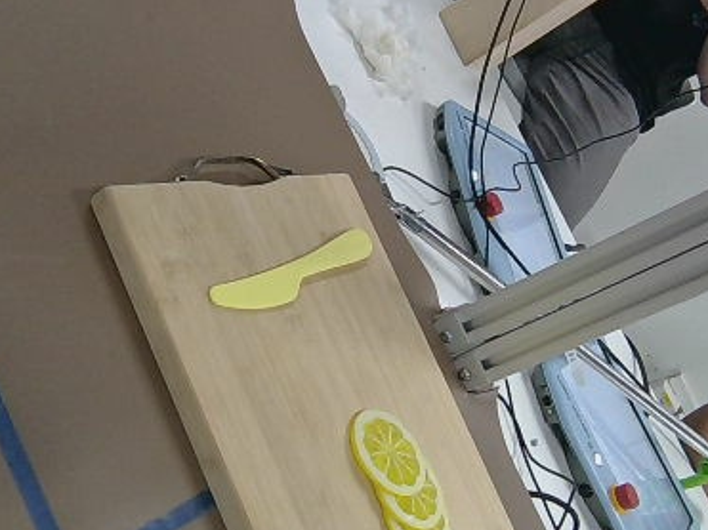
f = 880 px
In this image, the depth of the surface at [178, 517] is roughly 17.1 inches.
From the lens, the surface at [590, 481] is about 38.7 inches away.
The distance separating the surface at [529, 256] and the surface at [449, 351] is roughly 18.0 inches.
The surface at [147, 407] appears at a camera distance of 17.7 inches.
